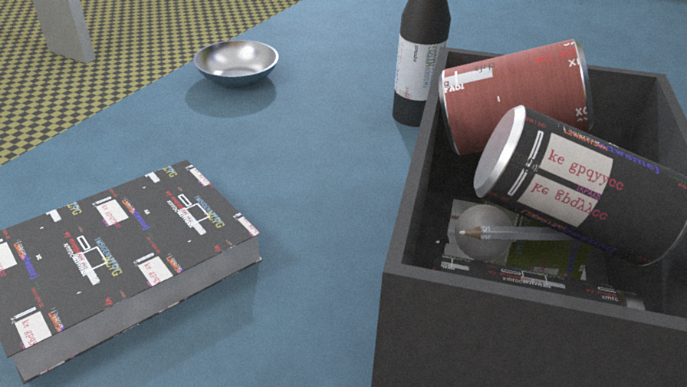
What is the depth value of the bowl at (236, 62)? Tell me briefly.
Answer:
It's roughly 850mm from the lens.
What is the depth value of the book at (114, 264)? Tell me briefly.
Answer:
It's roughly 477mm from the lens.
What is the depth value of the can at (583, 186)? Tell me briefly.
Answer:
It's roughly 334mm from the lens.
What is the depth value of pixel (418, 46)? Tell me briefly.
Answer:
It's roughly 662mm from the lens.
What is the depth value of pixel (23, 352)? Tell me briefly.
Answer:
It's roughly 412mm from the lens.
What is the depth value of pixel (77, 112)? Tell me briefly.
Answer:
It's roughly 2113mm from the lens.
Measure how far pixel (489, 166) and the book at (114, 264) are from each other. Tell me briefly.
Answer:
Somewhere around 326mm.
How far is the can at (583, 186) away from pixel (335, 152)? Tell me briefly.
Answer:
About 383mm.
